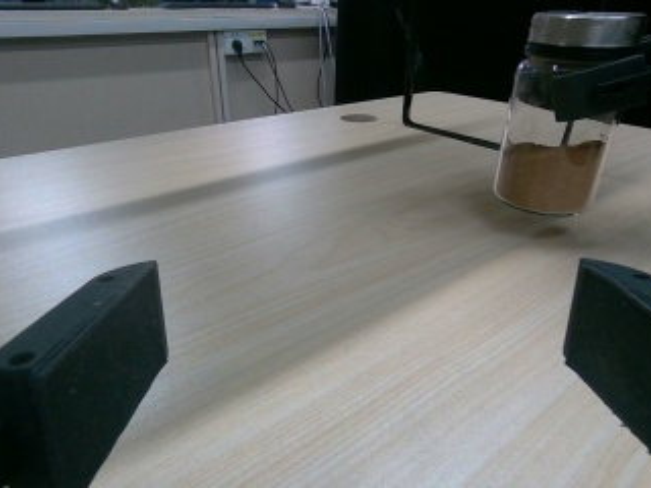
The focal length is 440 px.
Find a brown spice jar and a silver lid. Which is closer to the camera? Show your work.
Brown spice jar: pixel (546, 175), depth ≈ 25.1 cm
Silver lid: pixel (568, 29), depth ≈ 21.7 cm
Comparison: 21.7 < 25.1
Answer: silver lid
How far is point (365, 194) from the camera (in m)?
0.352
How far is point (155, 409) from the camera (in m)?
0.163
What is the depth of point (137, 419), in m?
0.158
